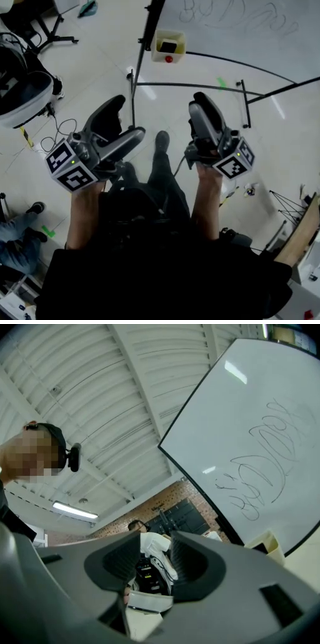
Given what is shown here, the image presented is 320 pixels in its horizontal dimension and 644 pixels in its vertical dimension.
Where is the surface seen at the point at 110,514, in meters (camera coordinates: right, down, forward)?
(-1.649, 1.031, 2.865)

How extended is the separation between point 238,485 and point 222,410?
35.3 cm

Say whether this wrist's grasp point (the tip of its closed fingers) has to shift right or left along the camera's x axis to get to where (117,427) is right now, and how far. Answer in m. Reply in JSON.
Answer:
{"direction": "left", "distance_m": 0.712}

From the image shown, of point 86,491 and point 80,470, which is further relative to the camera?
point 86,491

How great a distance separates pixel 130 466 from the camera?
7.083ft

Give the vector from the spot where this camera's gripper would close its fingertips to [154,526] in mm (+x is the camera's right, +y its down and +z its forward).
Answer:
(-84, 754, 1570)

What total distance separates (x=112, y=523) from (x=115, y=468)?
1871 millimetres

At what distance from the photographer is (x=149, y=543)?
2.504ft

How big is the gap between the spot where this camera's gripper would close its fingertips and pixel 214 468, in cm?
38.3

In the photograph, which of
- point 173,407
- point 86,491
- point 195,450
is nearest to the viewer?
point 195,450

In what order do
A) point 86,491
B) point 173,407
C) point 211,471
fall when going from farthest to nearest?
point 86,491 → point 173,407 → point 211,471

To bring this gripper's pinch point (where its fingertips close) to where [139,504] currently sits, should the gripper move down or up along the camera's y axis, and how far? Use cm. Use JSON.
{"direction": "down", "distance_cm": 58.4}

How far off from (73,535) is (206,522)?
4121mm

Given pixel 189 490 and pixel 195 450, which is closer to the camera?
pixel 195 450

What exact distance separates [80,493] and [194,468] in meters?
2.595

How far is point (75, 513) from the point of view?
164.2cm

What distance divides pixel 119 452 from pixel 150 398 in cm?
112.4

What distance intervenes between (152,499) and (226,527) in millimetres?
2462

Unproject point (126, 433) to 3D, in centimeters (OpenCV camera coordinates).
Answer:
(-61.6, -92.0, 152.9)

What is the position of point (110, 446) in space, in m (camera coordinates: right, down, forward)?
(-0.914, -0.698, 1.562)

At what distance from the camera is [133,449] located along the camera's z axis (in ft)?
6.140

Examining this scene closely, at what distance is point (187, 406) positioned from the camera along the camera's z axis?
18.55 inches

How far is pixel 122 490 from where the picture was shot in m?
2.490

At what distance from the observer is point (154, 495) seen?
2.770 metres

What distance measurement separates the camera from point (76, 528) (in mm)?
2313

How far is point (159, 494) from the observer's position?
274.5 cm

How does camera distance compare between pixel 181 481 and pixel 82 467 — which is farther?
pixel 181 481
